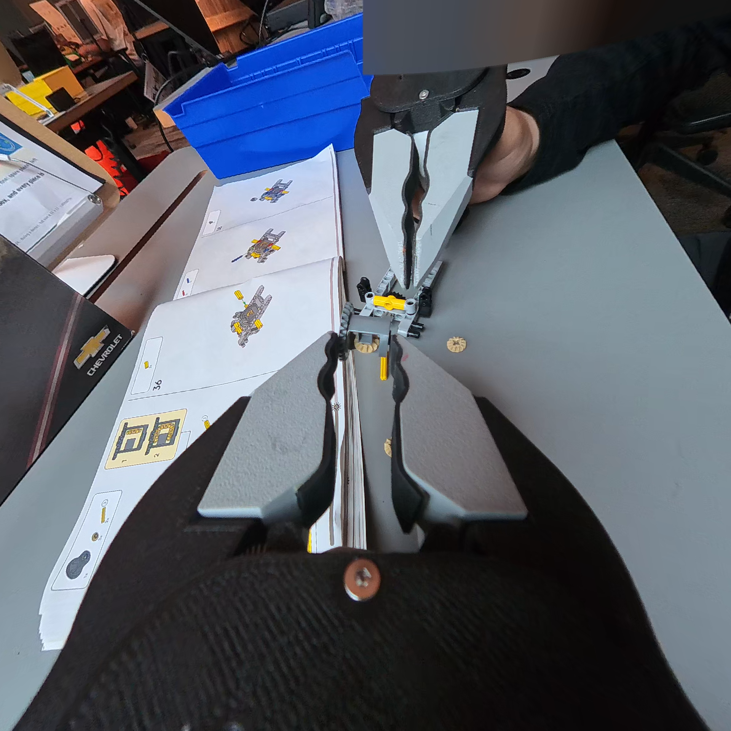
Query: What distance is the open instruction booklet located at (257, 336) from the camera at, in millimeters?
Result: 260mm
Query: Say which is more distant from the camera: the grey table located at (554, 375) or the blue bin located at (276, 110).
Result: the blue bin
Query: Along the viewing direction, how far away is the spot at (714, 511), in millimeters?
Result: 134mm
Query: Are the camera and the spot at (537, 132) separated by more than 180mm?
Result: yes
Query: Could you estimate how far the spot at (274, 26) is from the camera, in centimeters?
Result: 81.0cm
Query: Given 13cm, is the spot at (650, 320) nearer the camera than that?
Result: no
